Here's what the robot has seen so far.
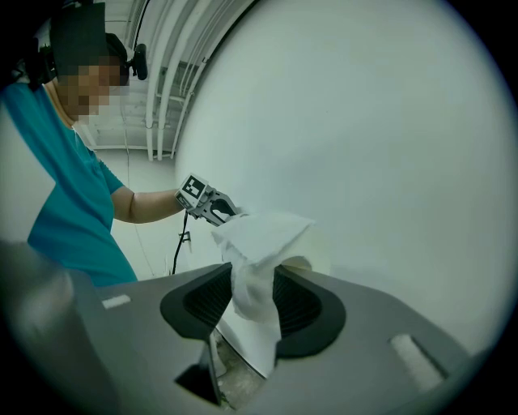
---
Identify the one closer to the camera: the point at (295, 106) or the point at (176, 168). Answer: The point at (295, 106).
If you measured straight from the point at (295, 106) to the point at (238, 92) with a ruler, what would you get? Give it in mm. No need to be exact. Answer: About 329 mm.
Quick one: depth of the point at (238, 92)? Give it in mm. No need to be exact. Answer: About 395 mm.
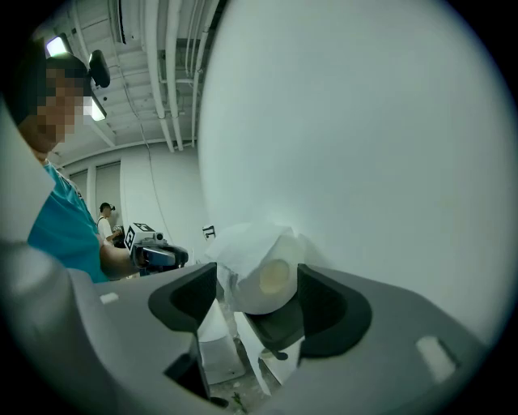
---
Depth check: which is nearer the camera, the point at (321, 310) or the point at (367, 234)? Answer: The point at (321, 310).
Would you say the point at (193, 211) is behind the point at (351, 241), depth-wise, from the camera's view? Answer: Yep.
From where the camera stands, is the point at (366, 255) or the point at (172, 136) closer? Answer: The point at (366, 255).
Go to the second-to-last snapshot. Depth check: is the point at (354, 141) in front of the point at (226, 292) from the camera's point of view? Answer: Nope.
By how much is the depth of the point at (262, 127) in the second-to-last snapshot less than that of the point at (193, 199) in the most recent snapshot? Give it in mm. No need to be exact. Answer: 1653 mm.
